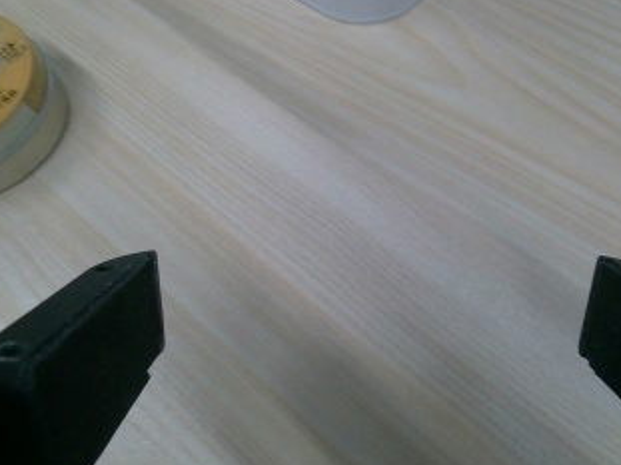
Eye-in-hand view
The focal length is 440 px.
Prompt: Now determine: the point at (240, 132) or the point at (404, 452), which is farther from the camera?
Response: The point at (240, 132).

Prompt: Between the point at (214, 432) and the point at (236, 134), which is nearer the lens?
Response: The point at (214, 432).

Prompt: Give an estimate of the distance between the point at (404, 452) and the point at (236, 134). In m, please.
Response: 0.120 m.

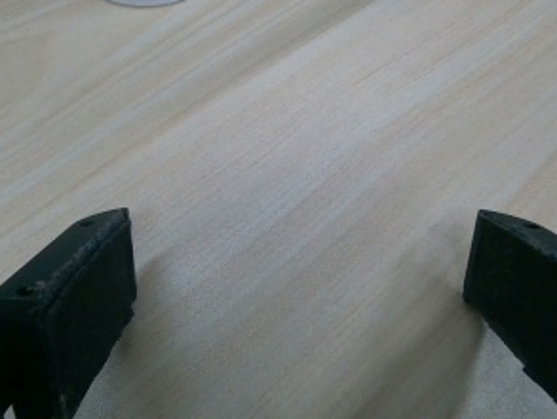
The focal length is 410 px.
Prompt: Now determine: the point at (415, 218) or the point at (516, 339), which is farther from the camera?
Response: The point at (415, 218).

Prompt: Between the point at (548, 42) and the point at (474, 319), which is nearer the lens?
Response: The point at (474, 319).

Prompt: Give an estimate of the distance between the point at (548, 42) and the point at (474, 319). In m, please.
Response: 0.113 m.

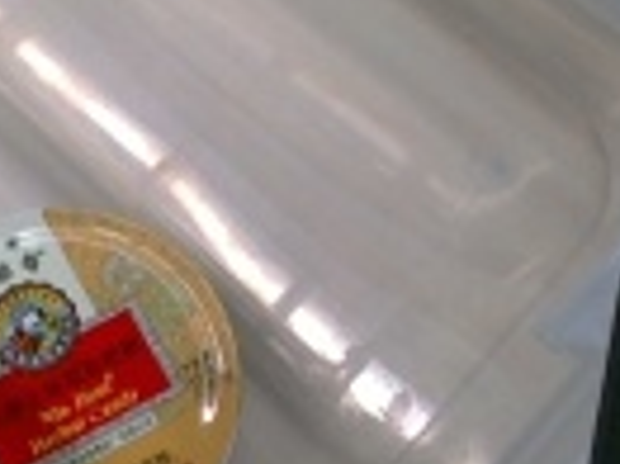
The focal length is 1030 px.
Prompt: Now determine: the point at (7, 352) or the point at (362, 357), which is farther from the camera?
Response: The point at (362, 357).

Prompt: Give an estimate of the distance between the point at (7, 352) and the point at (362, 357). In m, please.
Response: 0.080 m.

